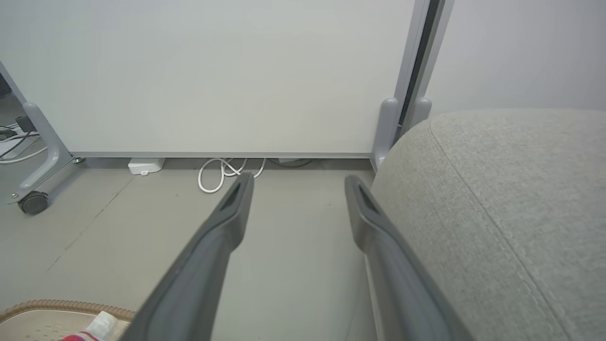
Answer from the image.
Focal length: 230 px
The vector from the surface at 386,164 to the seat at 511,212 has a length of seventeen centimetres.
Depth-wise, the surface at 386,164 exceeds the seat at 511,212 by seventeen centimetres.
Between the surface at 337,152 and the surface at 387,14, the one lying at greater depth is the surface at 337,152.
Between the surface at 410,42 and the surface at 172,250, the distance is sixty-nine centimetres.
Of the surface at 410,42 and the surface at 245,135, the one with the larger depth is the surface at 245,135.
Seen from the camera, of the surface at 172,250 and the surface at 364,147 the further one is the surface at 364,147.
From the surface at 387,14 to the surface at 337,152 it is thirty-four centimetres.
